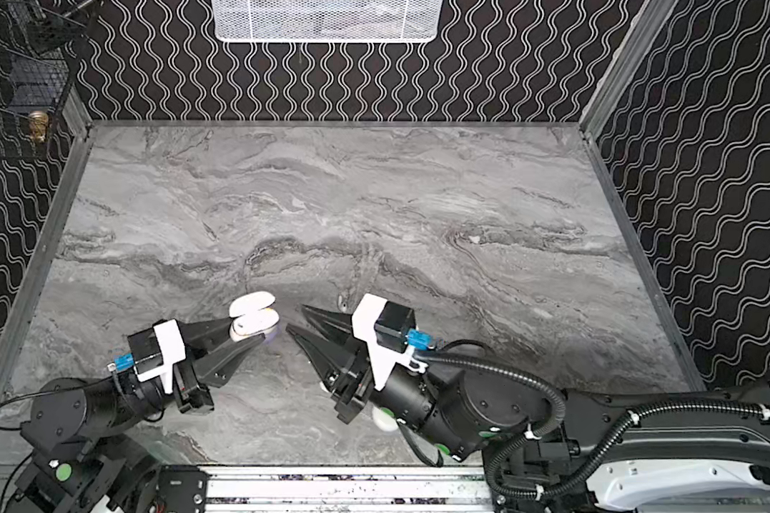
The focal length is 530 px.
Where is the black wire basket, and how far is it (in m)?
(18, 46), 1.018 m
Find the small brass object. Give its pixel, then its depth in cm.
(38, 119), 83.4 cm
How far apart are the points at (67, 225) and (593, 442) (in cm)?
95.1
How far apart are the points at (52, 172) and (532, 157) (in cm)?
104.5
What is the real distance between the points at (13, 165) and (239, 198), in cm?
42.9
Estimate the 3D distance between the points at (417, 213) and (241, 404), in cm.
49.3
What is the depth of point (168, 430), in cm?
82.4
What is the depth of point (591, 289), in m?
0.975
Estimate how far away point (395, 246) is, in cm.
103.0
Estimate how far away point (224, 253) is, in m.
1.016
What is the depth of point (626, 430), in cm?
46.6
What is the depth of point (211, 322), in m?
0.576
